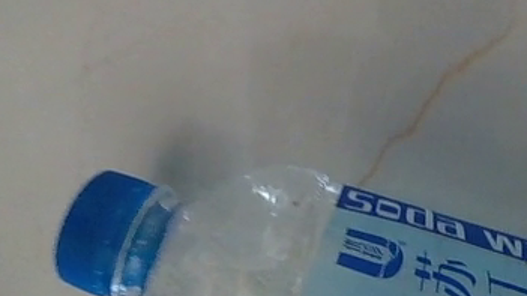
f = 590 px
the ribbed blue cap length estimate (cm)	3
